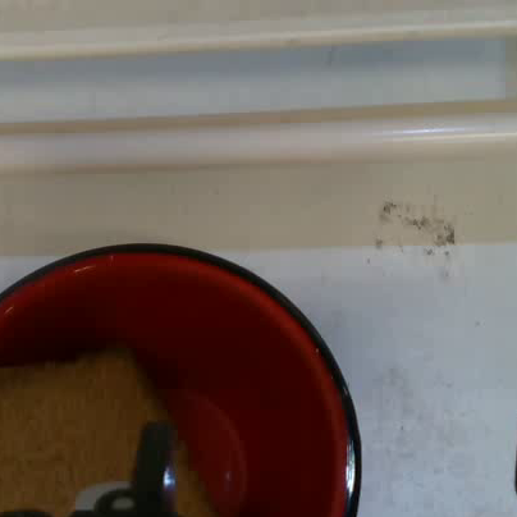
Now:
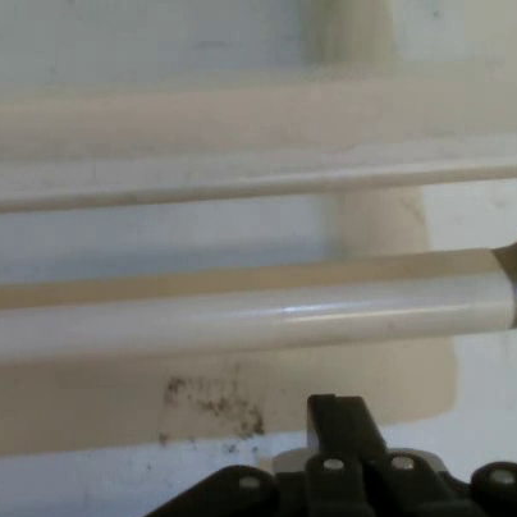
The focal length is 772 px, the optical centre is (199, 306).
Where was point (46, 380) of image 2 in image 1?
[294, 200]
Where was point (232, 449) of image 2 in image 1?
[430, 252]
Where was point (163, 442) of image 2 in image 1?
[378, 245]
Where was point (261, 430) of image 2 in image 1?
[452, 240]
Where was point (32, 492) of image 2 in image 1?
[286, 272]
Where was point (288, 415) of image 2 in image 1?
[474, 230]
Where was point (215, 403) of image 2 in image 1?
[418, 221]
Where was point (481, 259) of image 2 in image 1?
out of view
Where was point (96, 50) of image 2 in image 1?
out of view
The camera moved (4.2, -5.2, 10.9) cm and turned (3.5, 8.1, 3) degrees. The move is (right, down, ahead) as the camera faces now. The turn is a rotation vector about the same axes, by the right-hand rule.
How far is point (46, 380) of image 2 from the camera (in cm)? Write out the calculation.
Same point in image 1: (294, 200)
Lens distortion: small
With the camera's turn undone = (294, 200) rotated by (-3.5, -8.1, -3) degrees = (180, 246)
Parallax in x = 180 − 46 = 134 px
Pixels from centre = 180 − 199 = -19 px
Depth = (focal length × move right − pixels from centre × move ahead) / parallax = (772 × 4.2 − (-19) × 10.9) / 134 = (3242.4 − (-207.1)) / 134 = 3449.5 / 134 = 25.7 cm
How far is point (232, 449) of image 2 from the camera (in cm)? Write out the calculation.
Same point in image 1: (430, 252)
Lens distortion: small
With the camera's turn undone = (430, 252) rotated by (-3.5, -8.1, -3) degrees = (313, 291)
Parallax in y = 291 − 449 = -158 px
Pixels from centre = 291 − 306 = -15 px
Depth = (focal length × move down − pixels from centre × move ahead) / parallax = (772 × (-5.2) − (-15) × 10.9) / (-158) = (-4014.4 − (-163.5)) / (-158) = -3850.9 / (-158) = 24.4 cm
